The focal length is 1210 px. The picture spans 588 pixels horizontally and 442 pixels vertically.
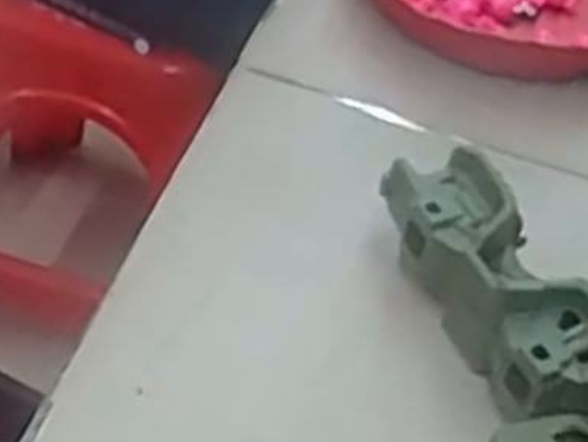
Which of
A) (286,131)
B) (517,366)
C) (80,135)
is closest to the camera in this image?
(517,366)

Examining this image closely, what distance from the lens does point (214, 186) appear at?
759mm

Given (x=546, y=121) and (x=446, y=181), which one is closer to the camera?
(x=446, y=181)

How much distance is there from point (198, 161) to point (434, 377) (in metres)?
0.209

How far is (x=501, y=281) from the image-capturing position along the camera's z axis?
67.7 centimetres

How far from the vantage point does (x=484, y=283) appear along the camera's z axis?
674 millimetres

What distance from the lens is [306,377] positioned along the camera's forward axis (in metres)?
0.676

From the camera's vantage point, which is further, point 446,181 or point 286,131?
point 286,131

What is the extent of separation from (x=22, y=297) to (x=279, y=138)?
27.69 inches

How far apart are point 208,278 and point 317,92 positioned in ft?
0.617

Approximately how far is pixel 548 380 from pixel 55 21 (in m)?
0.758

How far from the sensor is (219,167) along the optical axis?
0.771 meters

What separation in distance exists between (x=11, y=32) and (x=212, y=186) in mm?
568

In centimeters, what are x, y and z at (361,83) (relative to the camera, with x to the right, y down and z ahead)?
(4.8, -9.8, 86.5)

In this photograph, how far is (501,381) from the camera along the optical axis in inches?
26.41

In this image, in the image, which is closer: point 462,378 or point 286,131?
point 462,378

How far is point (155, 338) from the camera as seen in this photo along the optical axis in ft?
2.249

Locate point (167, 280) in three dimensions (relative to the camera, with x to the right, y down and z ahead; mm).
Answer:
(-75, 35, 714)

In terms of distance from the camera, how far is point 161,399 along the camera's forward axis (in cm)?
65.4

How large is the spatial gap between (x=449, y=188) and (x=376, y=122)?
5.80 inches

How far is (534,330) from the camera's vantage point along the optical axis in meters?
0.648

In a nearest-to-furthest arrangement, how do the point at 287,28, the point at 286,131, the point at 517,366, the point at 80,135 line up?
1. the point at 517,366
2. the point at 286,131
3. the point at 287,28
4. the point at 80,135

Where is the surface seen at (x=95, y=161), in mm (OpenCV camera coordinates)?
(-292, -87, 1780)
